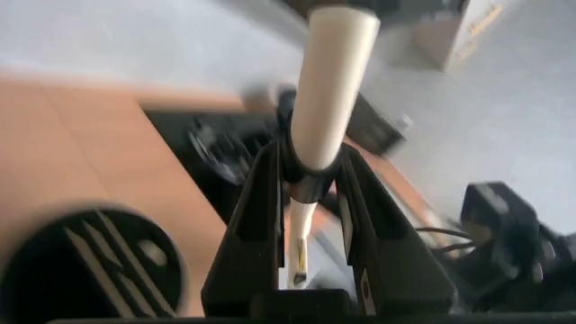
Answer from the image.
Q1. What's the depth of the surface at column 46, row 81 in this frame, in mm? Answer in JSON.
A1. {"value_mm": 571}

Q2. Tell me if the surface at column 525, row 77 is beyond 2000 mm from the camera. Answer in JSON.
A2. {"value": false}

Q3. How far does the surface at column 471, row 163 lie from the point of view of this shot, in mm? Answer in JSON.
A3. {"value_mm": 1349}

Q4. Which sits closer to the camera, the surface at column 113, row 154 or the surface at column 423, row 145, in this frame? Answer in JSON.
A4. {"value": "surface at column 113, row 154"}

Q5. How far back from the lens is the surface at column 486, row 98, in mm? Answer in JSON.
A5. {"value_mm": 1276}

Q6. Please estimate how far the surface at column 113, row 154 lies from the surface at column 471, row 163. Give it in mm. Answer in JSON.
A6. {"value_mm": 1425}

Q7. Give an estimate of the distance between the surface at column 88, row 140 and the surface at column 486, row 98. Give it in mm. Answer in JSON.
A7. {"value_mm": 1468}

